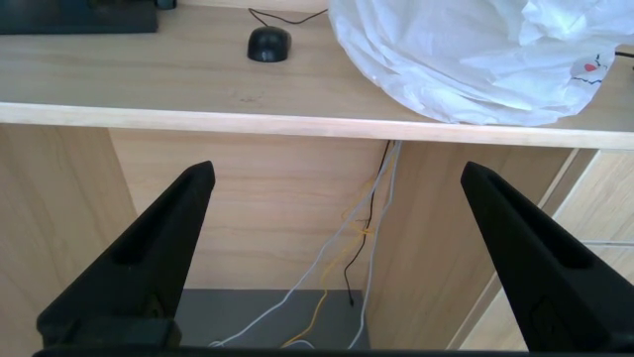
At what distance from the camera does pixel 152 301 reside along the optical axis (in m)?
0.078

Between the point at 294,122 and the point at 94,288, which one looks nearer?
the point at 94,288

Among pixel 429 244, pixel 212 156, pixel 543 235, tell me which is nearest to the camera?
pixel 543 235

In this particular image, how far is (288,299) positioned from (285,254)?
0.173 metres

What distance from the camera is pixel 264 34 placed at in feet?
1.302

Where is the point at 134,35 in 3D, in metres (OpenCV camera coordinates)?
(-0.253, -0.216, 0.455)

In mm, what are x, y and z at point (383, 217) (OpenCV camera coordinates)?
(199, 87, 885)

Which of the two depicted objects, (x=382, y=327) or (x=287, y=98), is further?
(x=382, y=327)

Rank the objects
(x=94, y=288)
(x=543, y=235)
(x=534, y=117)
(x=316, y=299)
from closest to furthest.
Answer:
(x=94, y=288) → (x=543, y=235) → (x=534, y=117) → (x=316, y=299)

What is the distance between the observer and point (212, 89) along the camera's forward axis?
0.318 m

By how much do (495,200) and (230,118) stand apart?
0.223m

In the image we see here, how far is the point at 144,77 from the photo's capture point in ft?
1.104

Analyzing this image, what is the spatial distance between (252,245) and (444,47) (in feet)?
2.813

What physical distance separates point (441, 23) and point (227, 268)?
99.2cm

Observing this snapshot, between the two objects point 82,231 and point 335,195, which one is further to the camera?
point 335,195

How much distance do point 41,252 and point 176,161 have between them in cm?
32.8

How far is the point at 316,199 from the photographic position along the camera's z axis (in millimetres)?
887

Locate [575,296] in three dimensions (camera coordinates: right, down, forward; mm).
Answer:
(60, 25, 72)

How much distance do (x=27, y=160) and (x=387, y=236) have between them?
0.773 m

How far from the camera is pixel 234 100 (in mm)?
300

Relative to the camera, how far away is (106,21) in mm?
458

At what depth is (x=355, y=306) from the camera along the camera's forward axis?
1.070 meters

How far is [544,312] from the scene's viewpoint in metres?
0.082
